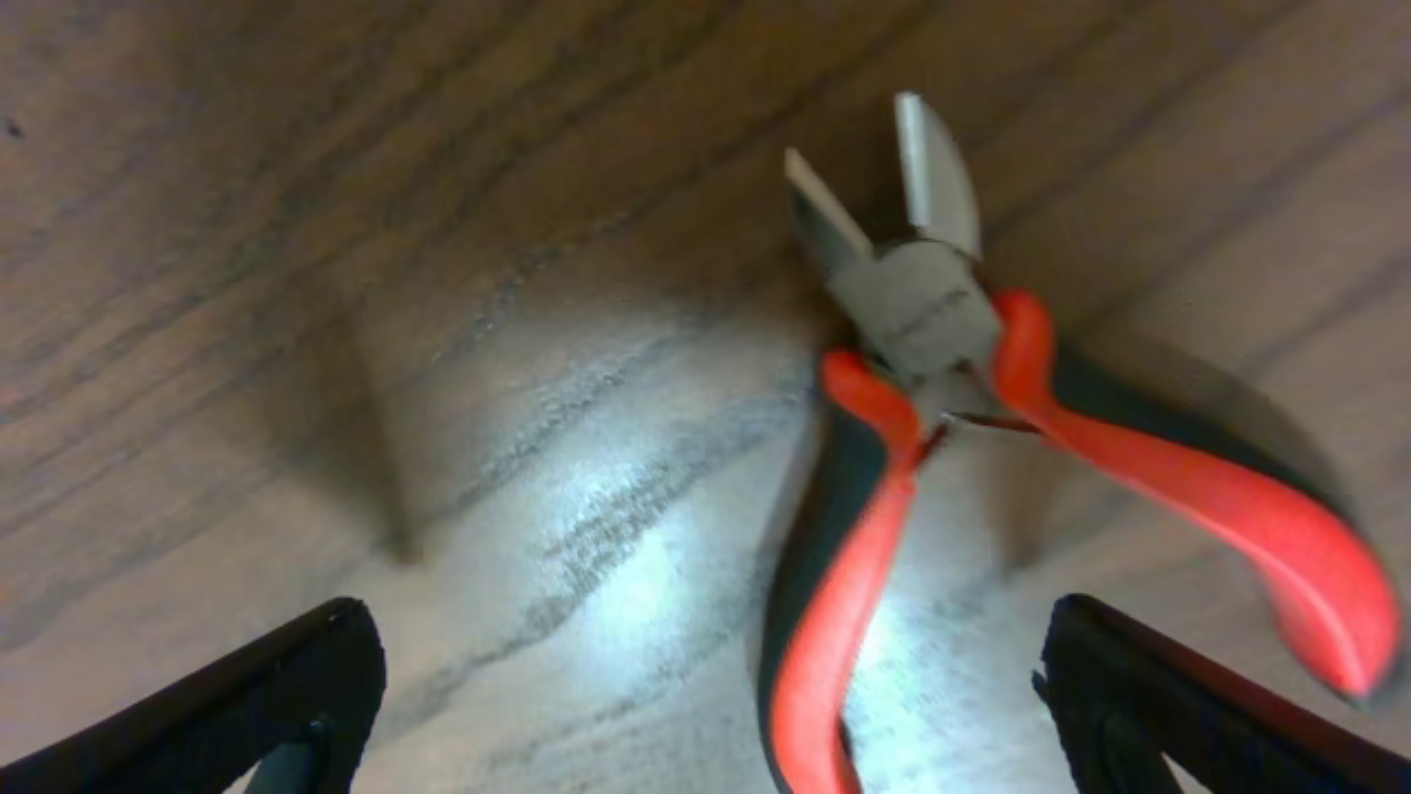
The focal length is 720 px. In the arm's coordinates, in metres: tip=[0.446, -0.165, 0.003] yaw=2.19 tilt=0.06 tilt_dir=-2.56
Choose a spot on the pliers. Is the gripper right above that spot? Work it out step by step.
Pliers: at (949, 331)
Spot straight below the gripper: (698, 595)
Gap right in the picture ≈ 0.028 m
Gap up in the picture ≈ 0.045 m
Picture right, in the arm's axes = (cos(yaw), sin(yaw)) = (cos(2.19), sin(2.19)) = (-0.580, 0.814)
Picture up, in the arm's axes = (-sin(yaw), cos(yaw)) = (-0.814, -0.580)
Move = gap right × picture right + gap up × picture up = 0.028 × (-0.580, 0.814) + 0.045 × (-0.814, -0.580) = (-0.053, -0.003) m
Goal = tip + move = (0.446, -0.165) + (-0.053, -0.003) = (0.393, -0.168) m
Distance to move = √((-0.053)² + (-0.003)²) = 0.053 m
Lined up (within 0.02 m)? 0.053 ≥ 0.02, so no
